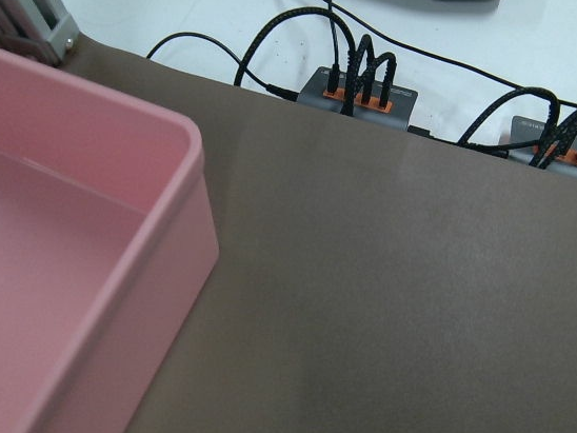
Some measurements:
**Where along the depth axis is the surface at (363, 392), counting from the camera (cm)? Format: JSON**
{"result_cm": 23.5}

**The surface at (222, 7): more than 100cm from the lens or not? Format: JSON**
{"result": false}

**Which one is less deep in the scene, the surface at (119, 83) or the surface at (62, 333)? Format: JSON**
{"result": "surface at (62, 333)"}

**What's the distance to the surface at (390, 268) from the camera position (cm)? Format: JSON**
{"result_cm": 26.2}

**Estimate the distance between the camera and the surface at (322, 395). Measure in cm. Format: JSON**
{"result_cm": 23.6}

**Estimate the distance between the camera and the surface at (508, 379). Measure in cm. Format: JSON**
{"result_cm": 23.4}

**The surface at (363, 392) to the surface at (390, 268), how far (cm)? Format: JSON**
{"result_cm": 6.6}

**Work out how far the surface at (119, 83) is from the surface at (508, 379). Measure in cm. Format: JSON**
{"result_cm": 28.9}

